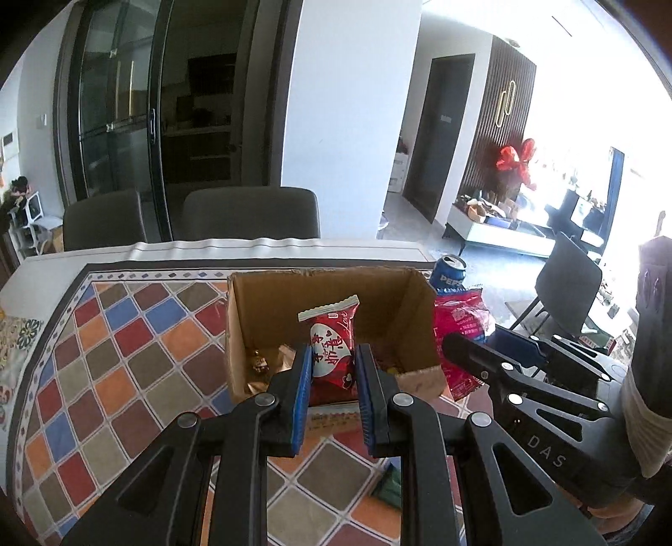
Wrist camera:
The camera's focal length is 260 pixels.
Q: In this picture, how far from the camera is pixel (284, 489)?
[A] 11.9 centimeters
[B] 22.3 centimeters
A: B
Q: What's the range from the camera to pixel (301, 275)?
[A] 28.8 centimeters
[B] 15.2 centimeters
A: A
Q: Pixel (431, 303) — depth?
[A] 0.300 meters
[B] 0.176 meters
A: A
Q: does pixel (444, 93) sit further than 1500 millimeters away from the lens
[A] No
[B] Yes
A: B
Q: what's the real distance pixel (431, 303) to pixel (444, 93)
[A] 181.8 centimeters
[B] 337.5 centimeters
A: B
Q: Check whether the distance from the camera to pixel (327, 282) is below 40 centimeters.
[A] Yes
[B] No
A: A
